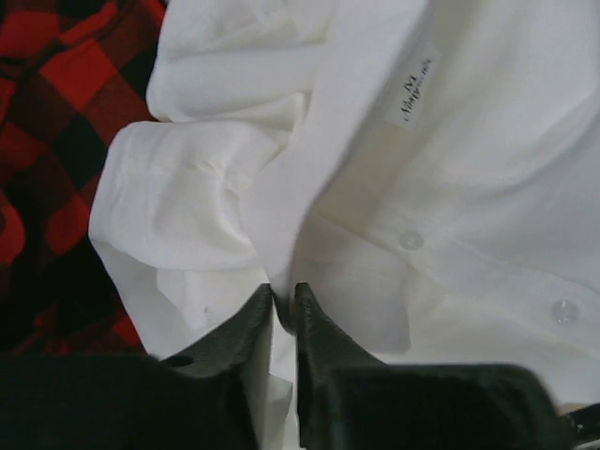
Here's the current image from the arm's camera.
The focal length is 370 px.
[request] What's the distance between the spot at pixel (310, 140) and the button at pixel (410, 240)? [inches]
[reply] 2.8
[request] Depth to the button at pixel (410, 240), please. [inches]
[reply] 6.9
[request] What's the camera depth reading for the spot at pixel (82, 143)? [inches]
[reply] 9.5
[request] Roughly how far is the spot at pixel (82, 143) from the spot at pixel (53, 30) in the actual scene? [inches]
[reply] 2.9
